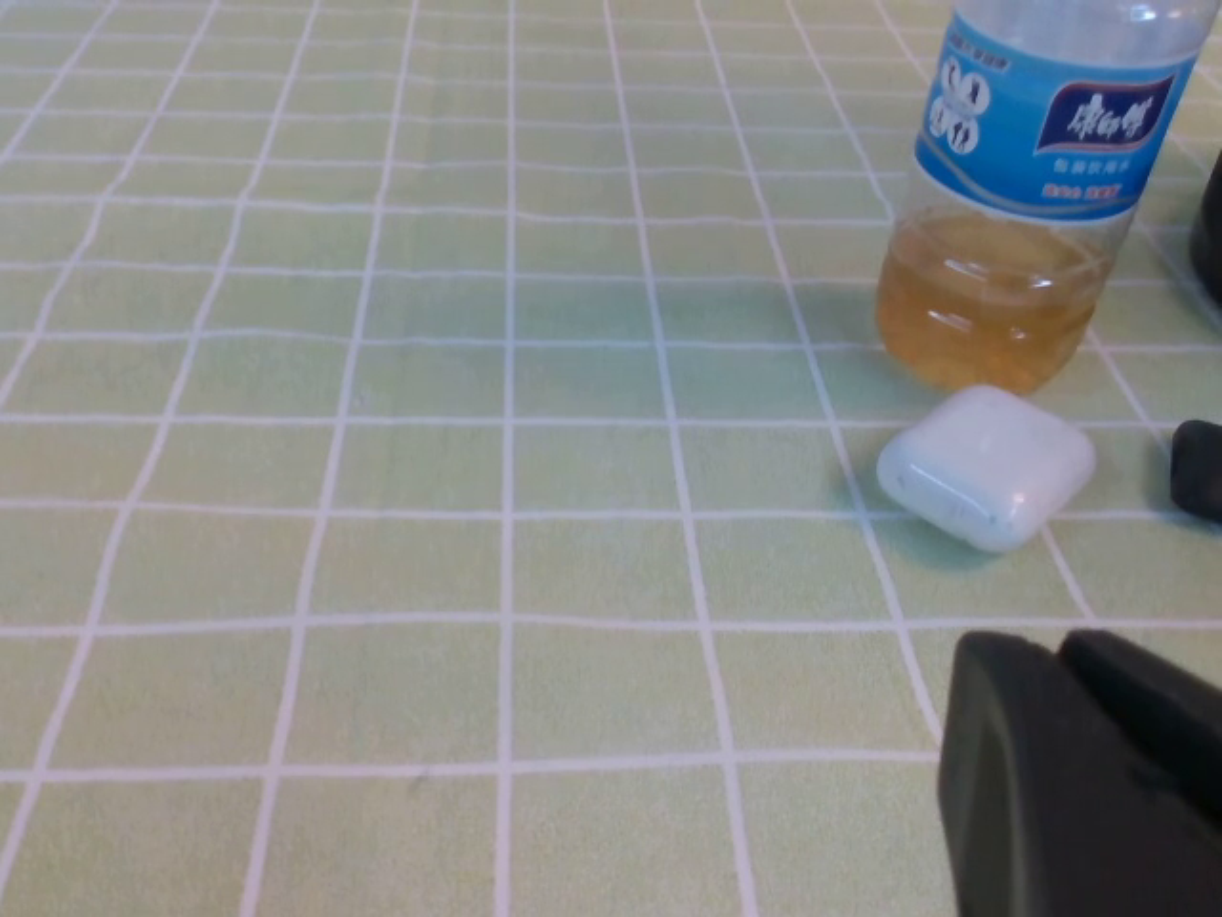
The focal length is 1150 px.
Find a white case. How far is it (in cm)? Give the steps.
Position in the image: (988, 465)
Edge pixels: (914, 426), (1061, 507)
Apparent size = √((1061 − 914)² + (507 − 426)²) = 168 px
Physical size ≈ 4.1 cm
Distance = focal length × physical size ÷ apparent size = 1150 × 4.1 ÷ 168 = 28.1 cm
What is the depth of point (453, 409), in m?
0.331
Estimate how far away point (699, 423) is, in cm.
33.1
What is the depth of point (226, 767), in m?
0.240
